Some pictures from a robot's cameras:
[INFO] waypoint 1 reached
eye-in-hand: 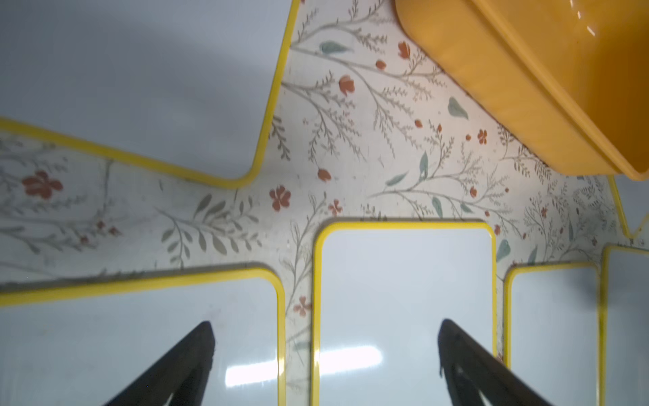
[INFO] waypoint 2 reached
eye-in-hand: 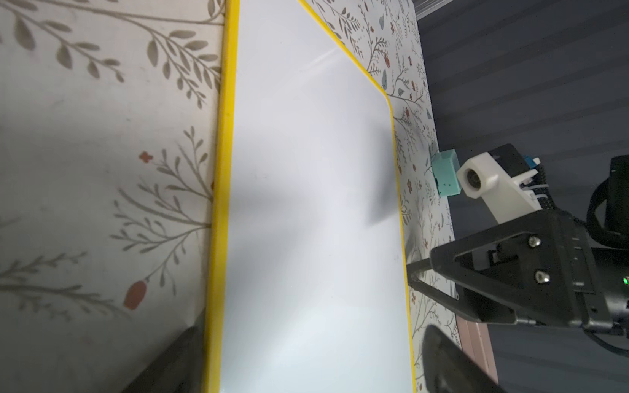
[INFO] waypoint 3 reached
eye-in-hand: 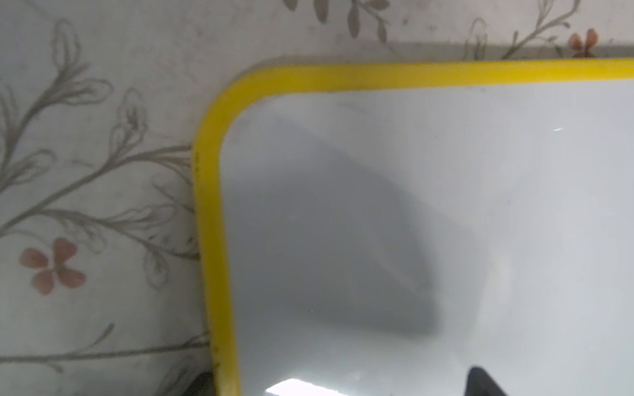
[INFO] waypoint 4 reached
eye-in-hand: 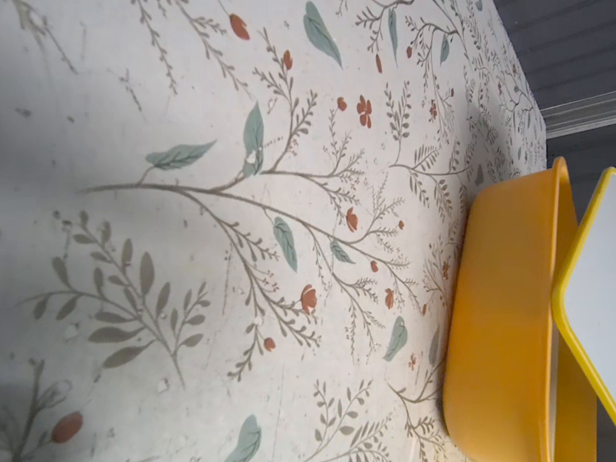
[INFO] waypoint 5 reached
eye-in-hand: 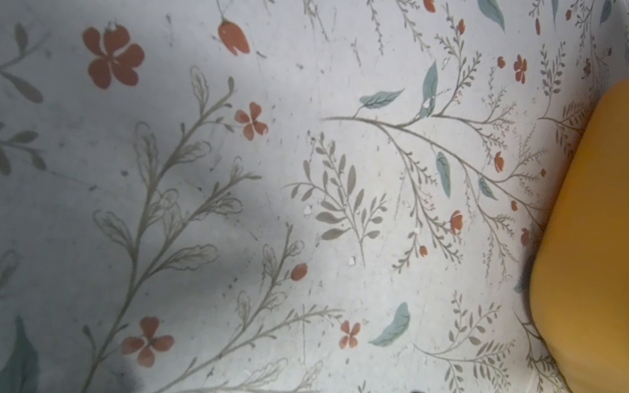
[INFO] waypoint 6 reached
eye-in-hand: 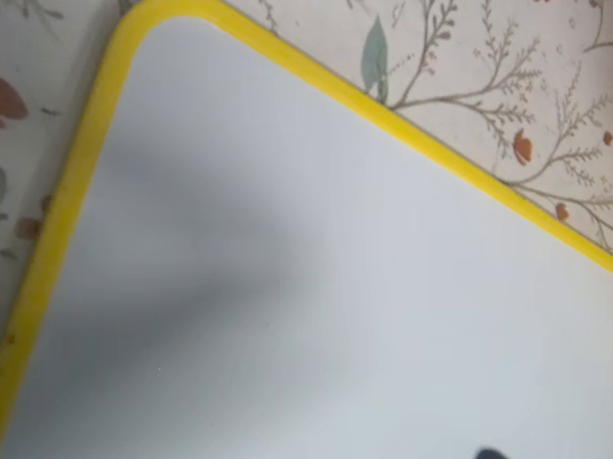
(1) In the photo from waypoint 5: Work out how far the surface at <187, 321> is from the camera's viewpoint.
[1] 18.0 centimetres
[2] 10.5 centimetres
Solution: [2]
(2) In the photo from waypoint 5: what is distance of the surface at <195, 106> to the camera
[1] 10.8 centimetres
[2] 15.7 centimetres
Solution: [1]
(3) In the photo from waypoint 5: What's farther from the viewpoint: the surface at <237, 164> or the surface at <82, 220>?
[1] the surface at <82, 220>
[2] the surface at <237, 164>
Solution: [2]
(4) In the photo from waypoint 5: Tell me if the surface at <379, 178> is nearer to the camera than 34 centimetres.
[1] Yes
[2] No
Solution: [1]
